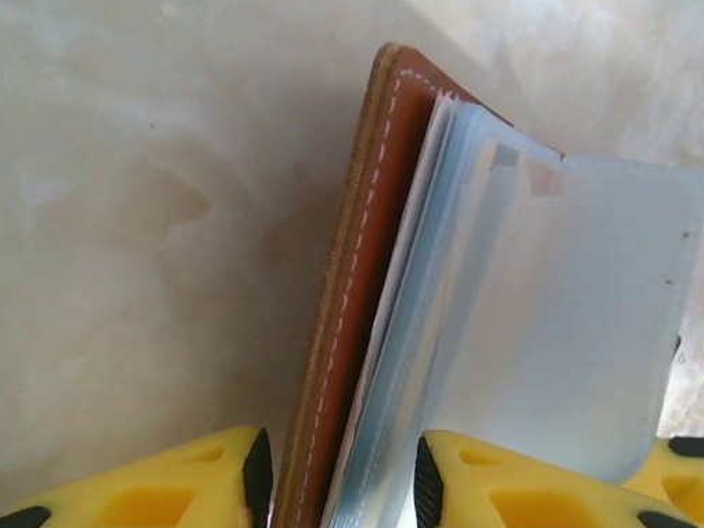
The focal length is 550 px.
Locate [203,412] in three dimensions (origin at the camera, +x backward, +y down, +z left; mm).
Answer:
(-99, 27, 27)

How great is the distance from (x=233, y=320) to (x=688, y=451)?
103 mm

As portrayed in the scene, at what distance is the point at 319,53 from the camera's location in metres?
0.089

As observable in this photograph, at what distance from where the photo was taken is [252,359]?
4.02 inches

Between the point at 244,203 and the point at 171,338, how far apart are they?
2.5 centimetres

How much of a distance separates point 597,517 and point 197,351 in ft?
0.211

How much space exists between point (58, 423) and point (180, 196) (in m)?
0.039

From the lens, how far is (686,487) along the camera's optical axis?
4.52 inches

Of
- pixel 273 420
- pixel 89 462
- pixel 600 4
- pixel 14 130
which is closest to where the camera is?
pixel 14 130

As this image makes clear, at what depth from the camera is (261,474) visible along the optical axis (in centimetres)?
8.7

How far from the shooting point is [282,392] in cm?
11.0

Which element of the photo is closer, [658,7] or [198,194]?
[198,194]

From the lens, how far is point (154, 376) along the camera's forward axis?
90mm

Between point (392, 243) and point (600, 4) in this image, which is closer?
point (392, 243)

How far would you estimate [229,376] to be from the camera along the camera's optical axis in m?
0.100

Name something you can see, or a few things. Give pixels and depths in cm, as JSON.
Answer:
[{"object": "card holder", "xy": [352, 305], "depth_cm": 8.2}]

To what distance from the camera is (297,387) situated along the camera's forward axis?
0.112 metres

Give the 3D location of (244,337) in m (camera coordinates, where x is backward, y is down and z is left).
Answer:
(-0.099, 0.013, 0.020)
